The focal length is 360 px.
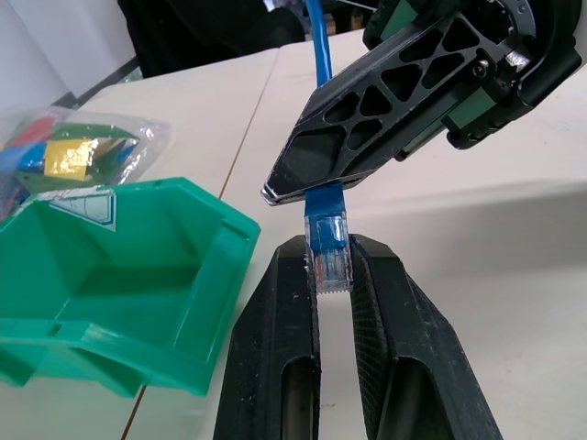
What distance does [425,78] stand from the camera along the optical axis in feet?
0.318

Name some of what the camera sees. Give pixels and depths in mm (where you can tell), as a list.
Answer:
- thin blue cable [318, 74]
- open plastic bin [225, 276]: 220 mm

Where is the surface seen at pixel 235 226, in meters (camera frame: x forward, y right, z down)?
(0.231, -0.037, 0.004)

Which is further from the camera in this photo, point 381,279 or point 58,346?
point 58,346

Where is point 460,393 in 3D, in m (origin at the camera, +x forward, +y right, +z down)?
(0.055, 0.026, 0.027)

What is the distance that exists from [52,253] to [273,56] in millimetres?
480

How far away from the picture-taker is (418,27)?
99 millimetres

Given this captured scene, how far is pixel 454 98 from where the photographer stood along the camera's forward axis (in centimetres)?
10.0

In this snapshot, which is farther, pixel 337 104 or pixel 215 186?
pixel 215 186

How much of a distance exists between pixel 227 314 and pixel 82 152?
27.1cm

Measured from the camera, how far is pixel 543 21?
3.91 inches

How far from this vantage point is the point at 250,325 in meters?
0.065

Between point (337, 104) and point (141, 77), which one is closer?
point (337, 104)

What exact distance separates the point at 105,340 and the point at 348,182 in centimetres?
12.5

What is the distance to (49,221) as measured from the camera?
10.32 inches

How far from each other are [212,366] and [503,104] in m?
0.172

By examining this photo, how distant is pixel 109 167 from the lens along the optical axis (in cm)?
37.4

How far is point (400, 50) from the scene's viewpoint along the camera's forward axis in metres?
0.095
